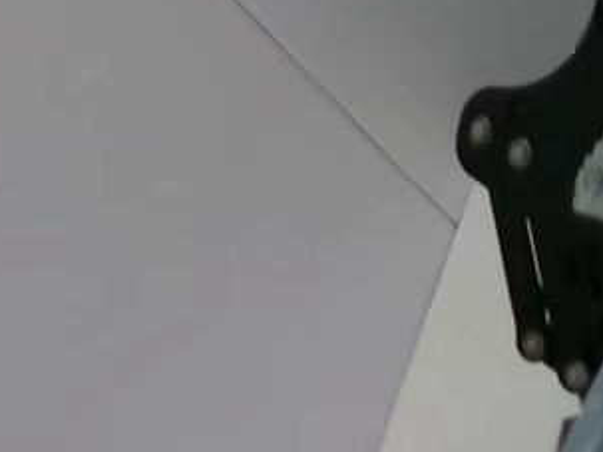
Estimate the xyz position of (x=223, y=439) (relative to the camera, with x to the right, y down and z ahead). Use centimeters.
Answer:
(-3.4, 9.4, 54.6)

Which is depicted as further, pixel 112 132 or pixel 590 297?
pixel 112 132

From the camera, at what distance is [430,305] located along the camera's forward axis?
66.8cm

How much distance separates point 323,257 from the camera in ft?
2.047

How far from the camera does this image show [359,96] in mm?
684

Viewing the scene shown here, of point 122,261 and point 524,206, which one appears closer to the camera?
point 524,206

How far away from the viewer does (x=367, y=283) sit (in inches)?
25.21

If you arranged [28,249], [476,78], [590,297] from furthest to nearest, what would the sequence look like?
[476,78] → [28,249] → [590,297]

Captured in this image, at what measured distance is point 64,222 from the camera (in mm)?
521

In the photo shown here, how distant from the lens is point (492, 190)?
171 millimetres

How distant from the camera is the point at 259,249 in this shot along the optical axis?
1.954 ft

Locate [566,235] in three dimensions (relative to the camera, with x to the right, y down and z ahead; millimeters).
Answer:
(36, 1, 164)

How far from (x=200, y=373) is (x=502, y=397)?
13.6 centimetres

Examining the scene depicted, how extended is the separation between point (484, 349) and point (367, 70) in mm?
192

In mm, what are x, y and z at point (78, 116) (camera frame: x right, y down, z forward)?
(-100, -49, 543)

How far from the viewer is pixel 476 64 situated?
2.556 feet

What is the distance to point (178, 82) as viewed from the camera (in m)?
0.591

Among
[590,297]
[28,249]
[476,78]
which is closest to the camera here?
[590,297]

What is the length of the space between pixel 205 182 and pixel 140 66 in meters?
0.064

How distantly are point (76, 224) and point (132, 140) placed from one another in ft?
0.182

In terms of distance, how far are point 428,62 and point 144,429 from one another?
0.326 meters

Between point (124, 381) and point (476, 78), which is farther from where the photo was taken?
point (476, 78)

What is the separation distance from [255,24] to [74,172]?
6.25 inches
